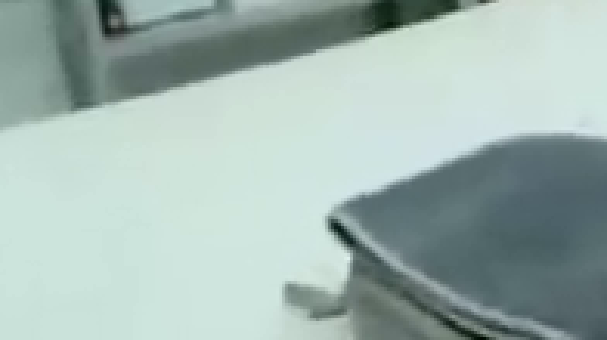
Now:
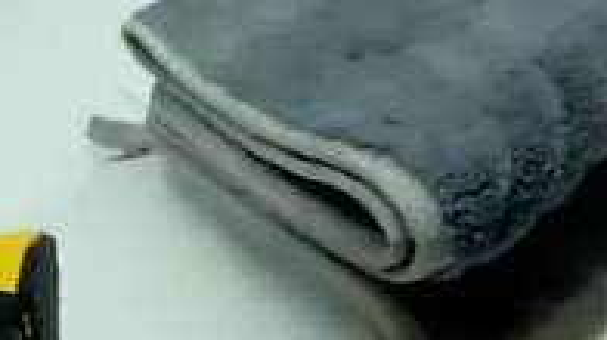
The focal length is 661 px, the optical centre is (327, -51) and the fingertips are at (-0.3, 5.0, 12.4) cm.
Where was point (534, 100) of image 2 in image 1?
out of view
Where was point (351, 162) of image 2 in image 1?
[538, 332]
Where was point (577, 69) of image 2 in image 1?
out of view
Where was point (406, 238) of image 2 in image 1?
out of view
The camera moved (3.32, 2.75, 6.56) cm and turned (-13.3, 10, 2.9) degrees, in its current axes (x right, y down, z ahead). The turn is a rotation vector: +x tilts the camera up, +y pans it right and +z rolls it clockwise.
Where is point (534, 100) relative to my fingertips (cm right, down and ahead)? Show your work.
Match in image 1: out of view, so can't triangulate
Estimated depth: about 15.4 cm
Right of the camera: about 5.1 cm
Down from the camera: about 3.7 cm
From the fingertips = (right, down, depth) - fingertips = (5.1, 3.7, 15.4) - (-0.3, 5.0, 12.4) = (5.4, -1.3, 3.0) cm
Is that point where the fingertips would close? no
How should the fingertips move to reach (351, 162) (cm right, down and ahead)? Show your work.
Match in image 1: (538, 332)
Lens distortion: too large to triangulate
Estimated depth: about 14.2 cm
Right of the camera: about 0.5 cm
Down from the camera: about 4.8 cm
From the fingertips = (right, down, depth) - fingertips = (0.5, 4.8, 14.2) - (-0.3, 5.0, 12.4) = (0.8, -0.2, 1.8) cm
Is that point where the fingertips would close? no
